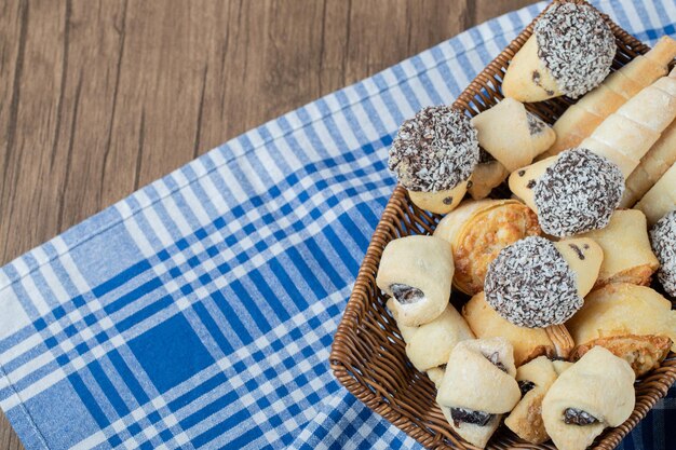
**Question:** Along the viewing direction, how far away is the golden baked pastry at [483, 236], in m?
**Answer:** Around 0.70 m.

